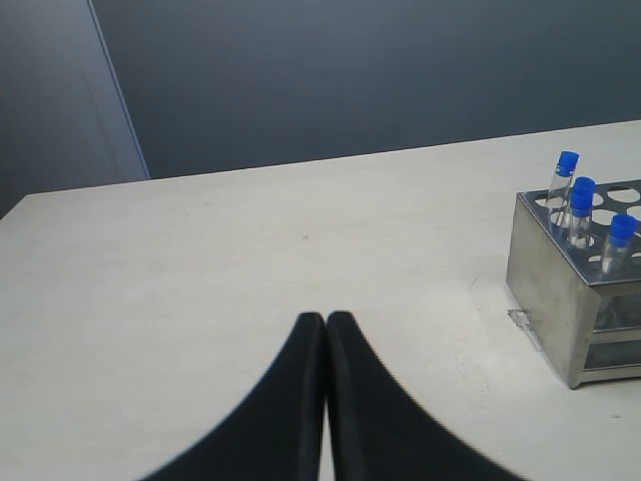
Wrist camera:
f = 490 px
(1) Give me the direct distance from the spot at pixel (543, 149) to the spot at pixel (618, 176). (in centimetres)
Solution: 10.9 cm
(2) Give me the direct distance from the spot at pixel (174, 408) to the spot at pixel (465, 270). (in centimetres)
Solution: 27.9 cm
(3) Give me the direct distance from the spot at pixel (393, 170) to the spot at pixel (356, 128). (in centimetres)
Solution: 36.1 cm
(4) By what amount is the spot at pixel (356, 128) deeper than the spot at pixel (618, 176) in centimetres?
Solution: 41.2 cm
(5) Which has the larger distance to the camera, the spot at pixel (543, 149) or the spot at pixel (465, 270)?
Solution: The spot at pixel (543, 149)
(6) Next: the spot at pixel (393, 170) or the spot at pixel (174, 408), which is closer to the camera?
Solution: The spot at pixel (174, 408)
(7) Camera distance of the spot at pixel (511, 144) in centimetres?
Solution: 70.8 cm
